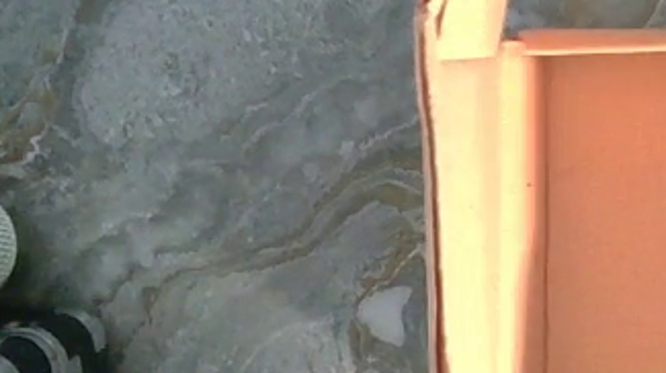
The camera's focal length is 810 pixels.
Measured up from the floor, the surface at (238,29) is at 0.000 metres.
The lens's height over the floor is 0.245 metres.
